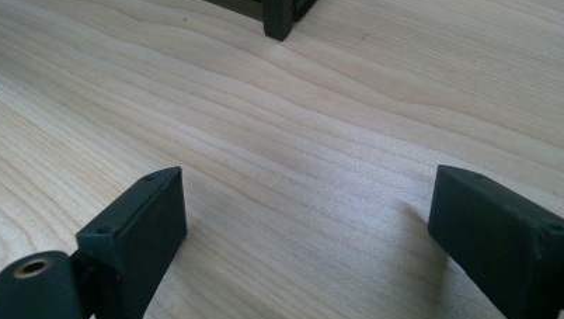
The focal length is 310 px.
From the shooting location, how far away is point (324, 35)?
0.146 m

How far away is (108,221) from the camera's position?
0.196 ft

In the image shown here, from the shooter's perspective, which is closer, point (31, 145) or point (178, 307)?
point (178, 307)

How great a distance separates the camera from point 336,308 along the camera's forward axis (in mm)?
89

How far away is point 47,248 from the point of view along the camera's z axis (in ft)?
0.319

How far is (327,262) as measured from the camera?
9.5 cm

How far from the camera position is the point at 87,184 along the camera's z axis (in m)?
0.108

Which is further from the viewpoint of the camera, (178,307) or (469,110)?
(469,110)

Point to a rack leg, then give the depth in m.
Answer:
(278, 13), 0.133 m

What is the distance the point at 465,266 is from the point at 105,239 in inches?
3.22

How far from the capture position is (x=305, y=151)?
115 mm

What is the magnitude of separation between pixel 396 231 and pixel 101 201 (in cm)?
10.1

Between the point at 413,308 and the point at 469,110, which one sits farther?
the point at 469,110

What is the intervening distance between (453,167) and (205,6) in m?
0.140

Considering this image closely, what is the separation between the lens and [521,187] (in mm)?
108

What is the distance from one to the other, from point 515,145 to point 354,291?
0.277 ft

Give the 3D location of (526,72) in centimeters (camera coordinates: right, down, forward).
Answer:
(10.7, -3.8, 13.5)

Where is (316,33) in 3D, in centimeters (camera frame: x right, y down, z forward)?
(1.7, -6.1, 14.7)
